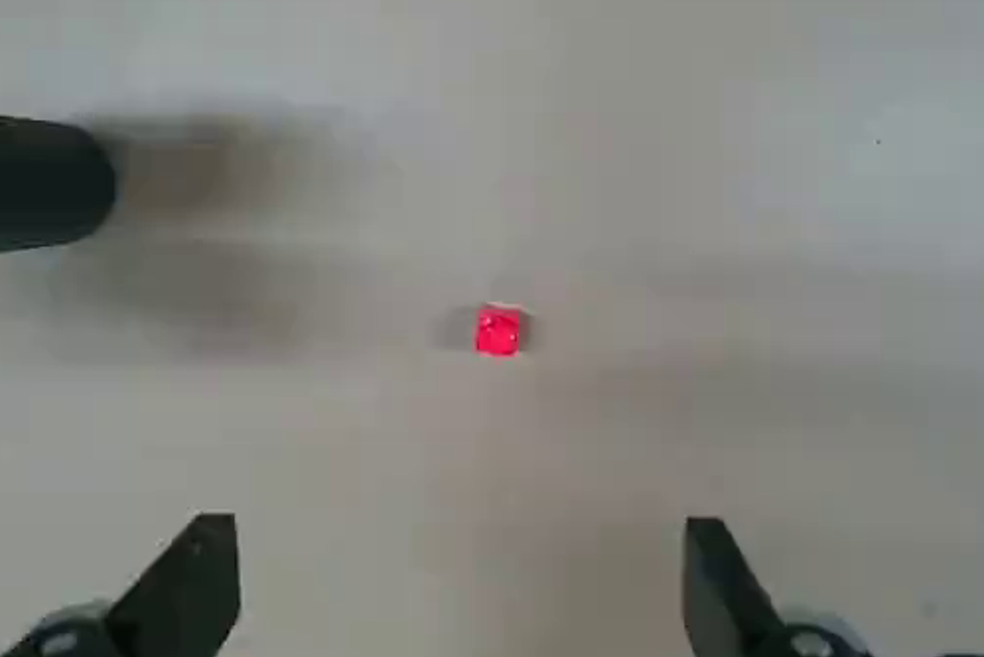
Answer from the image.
Is 30 centimetres more than the distance from the fingertips to the small red block @ x=499, y=324? -> no
